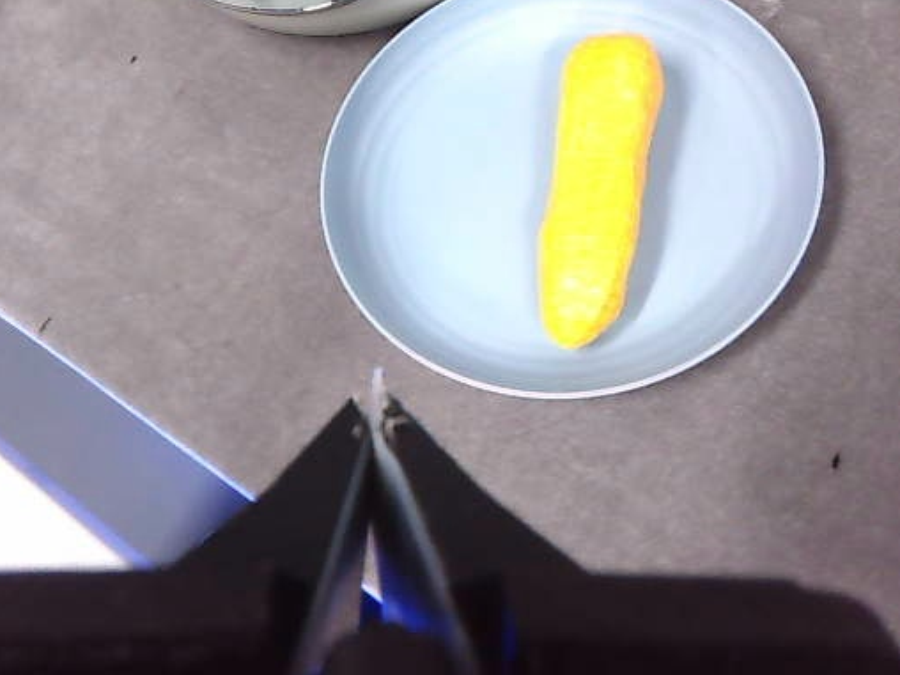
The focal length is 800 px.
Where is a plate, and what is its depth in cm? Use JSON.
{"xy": [415, 192], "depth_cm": 35.9}
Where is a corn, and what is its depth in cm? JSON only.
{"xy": [597, 188], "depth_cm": 30.4}
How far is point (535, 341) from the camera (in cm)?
31.7
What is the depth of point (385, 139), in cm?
37.0
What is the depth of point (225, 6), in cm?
37.2
